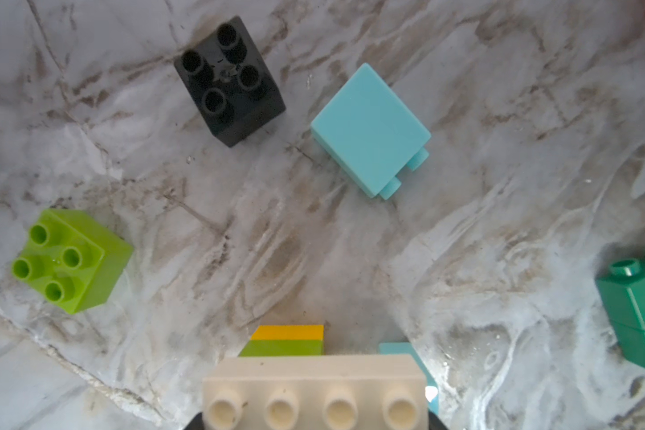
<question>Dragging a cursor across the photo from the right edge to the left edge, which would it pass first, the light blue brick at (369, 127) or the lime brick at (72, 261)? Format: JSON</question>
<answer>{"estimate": "the light blue brick"}</answer>
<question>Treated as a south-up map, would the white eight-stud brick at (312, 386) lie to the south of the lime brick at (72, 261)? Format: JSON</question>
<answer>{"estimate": "no"}</answer>
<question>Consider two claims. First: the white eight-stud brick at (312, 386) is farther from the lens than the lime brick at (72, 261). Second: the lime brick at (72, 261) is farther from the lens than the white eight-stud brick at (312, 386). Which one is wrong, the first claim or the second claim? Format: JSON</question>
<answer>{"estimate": "the first claim"}</answer>
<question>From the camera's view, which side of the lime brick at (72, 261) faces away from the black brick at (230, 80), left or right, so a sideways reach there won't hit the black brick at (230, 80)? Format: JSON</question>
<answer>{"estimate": "left"}</answer>
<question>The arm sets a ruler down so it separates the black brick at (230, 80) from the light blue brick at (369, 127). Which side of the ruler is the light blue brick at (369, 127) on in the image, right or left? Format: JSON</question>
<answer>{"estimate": "right"}</answer>
